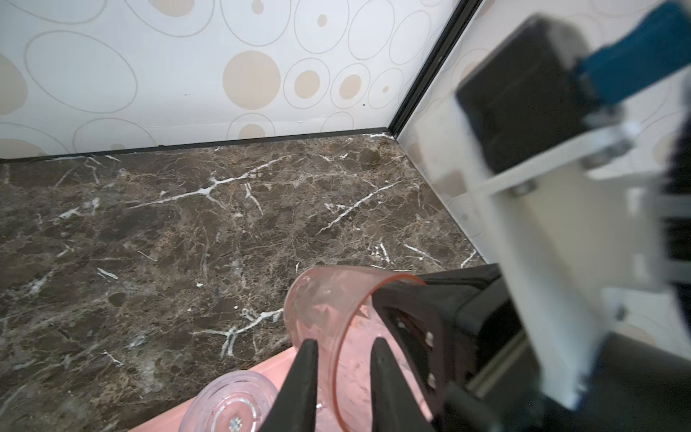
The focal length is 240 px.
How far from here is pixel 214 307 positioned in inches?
12.65

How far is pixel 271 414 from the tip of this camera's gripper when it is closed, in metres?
0.037

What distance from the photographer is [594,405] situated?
6.3cm

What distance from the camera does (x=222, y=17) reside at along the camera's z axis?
35.1cm

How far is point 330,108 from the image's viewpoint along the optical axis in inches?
22.95

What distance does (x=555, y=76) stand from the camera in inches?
2.43

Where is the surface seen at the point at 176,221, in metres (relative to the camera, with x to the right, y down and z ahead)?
(-0.249, 0.007, 0.363)

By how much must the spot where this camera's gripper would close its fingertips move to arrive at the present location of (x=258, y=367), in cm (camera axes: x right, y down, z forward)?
(-10.1, 12.0, 19.9)

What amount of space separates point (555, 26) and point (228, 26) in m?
0.436

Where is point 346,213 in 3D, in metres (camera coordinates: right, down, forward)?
(0.006, -0.005, 0.484)

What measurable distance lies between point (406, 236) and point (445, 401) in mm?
455

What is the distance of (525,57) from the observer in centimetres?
6.5

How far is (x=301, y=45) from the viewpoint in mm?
436

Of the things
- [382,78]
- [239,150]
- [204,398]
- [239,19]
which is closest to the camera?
[204,398]

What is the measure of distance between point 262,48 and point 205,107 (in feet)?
0.468

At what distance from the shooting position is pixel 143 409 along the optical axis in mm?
252

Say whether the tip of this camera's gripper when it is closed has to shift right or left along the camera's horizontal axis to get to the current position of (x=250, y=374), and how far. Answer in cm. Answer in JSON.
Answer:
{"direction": "left", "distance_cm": 8.4}

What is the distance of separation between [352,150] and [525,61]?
544 millimetres

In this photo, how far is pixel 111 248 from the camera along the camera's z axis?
316 mm

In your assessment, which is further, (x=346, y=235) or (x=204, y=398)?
(x=346, y=235)

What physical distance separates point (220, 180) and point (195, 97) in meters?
0.139

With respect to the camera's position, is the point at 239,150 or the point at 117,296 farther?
the point at 239,150

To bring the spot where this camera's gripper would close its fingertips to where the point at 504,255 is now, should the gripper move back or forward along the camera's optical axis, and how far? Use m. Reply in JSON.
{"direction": "back", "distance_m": 0.022}

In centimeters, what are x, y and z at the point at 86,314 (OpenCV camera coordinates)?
(-29.1, 10.5, 27.4)

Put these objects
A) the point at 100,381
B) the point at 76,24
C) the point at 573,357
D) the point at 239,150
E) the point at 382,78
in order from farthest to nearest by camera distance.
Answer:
the point at 382,78, the point at 239,150, the point at 76,24, the point at 100,381, the point at 573,357

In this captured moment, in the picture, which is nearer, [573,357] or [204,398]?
[573,357]

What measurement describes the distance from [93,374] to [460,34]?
0.817 metres
